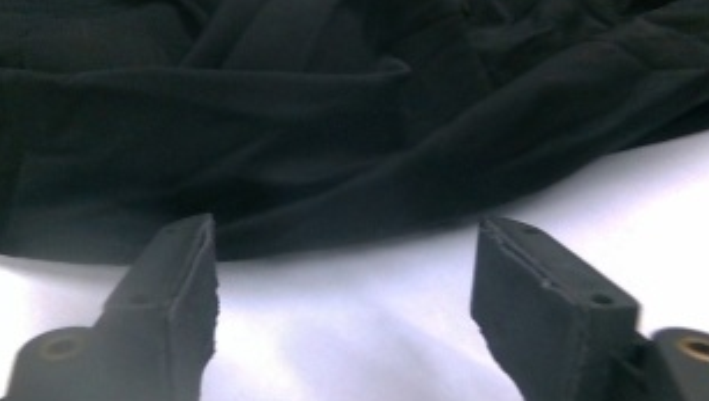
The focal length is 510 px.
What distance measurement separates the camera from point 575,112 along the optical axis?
0.158 metres

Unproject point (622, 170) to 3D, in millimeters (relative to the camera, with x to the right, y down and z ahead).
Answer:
(85, -9, 172)

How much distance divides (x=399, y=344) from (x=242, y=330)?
41 millimetres

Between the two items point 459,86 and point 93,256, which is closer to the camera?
point 93,256

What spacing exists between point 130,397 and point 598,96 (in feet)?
0.507

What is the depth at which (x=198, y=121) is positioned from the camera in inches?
5.13

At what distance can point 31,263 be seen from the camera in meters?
0.123

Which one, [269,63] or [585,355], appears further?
[269,63]

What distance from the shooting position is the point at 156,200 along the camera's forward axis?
135mm

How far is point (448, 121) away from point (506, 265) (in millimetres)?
80

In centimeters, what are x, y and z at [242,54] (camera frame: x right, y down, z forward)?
(-3.3, -4.2, 14.5)

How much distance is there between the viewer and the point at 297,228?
0.130m

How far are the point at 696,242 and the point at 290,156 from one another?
11.9 cm

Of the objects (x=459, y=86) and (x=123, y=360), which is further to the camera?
(x=459, y=86)

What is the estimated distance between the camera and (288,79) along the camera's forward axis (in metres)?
0.133

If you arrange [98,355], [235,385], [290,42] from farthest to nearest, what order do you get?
[290,42] → [235,385] → [98,355]

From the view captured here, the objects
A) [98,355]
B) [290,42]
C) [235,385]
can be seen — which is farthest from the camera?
[290,42]

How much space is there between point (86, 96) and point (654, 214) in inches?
6.59

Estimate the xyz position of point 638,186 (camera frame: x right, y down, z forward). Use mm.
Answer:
(88, -4, 167)

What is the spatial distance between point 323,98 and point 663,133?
0.119m

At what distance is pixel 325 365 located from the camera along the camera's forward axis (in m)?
0.124

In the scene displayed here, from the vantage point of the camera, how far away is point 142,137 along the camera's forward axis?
13.0 centimetres

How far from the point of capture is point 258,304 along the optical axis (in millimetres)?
132
